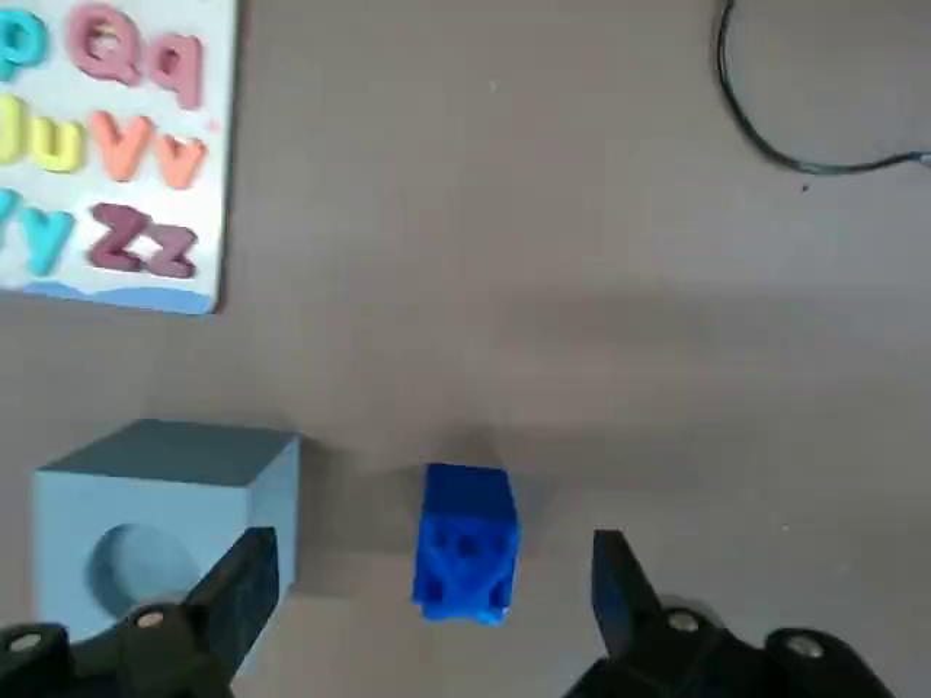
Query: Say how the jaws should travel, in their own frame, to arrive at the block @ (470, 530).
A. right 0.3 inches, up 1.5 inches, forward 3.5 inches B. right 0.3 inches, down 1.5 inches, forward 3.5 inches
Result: B.
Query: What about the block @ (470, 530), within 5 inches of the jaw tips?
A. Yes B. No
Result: A.
